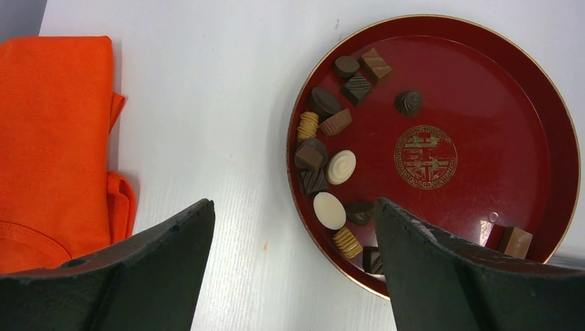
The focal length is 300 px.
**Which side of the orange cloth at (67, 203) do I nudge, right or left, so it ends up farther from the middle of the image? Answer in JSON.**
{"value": "right"}

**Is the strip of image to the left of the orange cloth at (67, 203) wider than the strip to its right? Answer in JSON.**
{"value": "no"}

